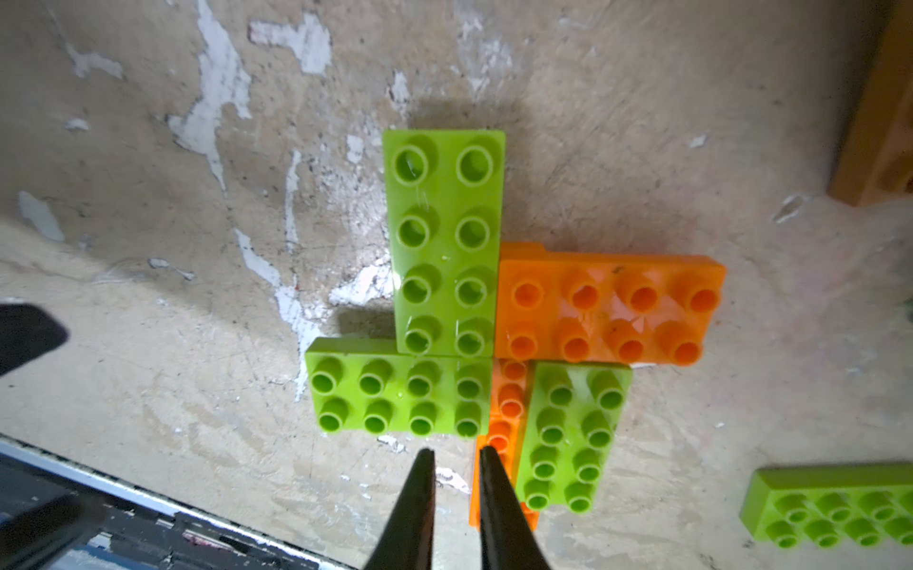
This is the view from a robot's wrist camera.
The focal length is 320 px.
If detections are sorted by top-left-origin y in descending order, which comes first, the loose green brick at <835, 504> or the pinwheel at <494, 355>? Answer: The loose green brick.
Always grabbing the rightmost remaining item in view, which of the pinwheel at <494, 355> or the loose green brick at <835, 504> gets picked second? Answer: The pinwheel.
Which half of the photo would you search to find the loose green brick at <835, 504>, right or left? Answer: Right.
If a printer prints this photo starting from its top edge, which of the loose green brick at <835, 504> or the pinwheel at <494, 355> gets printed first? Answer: The pinwheel.
